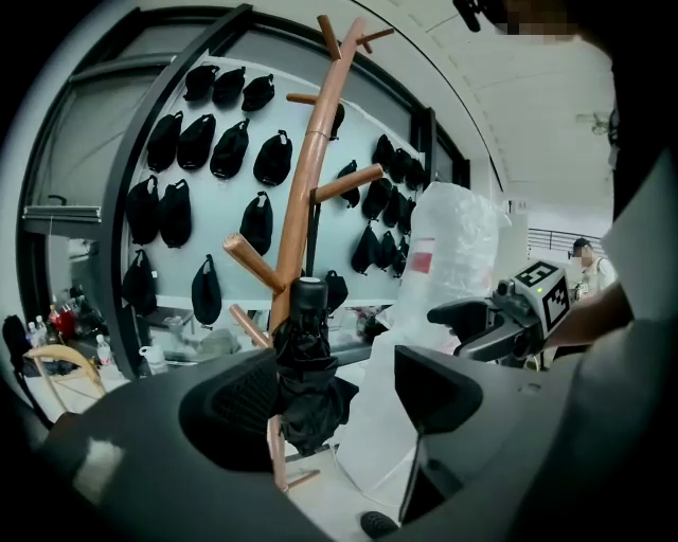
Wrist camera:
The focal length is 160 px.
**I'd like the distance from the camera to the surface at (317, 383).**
Approximately 16.3 cm.

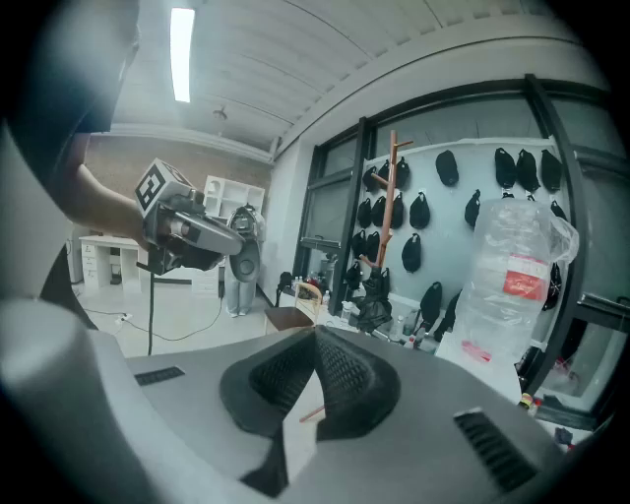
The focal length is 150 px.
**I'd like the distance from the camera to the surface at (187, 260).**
Approximately 20.6 cm.

